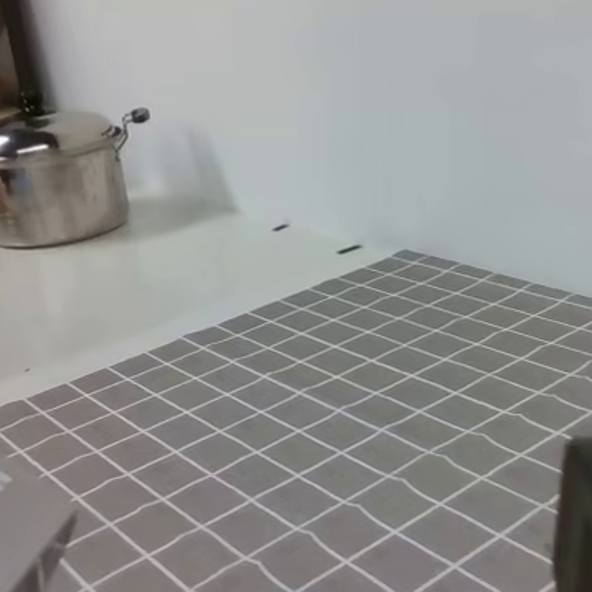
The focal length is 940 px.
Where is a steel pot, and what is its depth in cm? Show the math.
Pixel: (47, 180)
Edges: (43, 117), (66, 242)
Size in the image = sqrt((66 - 43)**2 + (242 - 117)**2) = 127 px
Real size ~ 16.2 cm
Depth = focal length * real size / size in the image = 940 * 16.2 / 127 = 119.9 cm
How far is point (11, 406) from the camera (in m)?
0.77
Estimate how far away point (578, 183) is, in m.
0.84
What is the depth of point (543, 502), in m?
0.58
